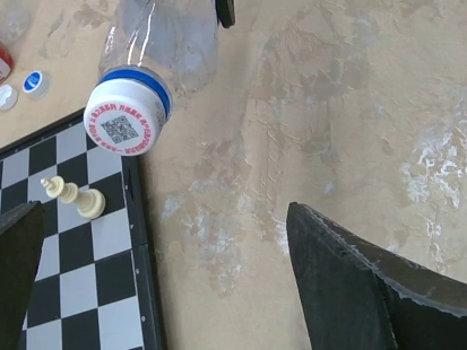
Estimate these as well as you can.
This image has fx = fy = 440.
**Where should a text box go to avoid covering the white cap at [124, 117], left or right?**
right

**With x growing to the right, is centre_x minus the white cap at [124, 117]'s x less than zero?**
no

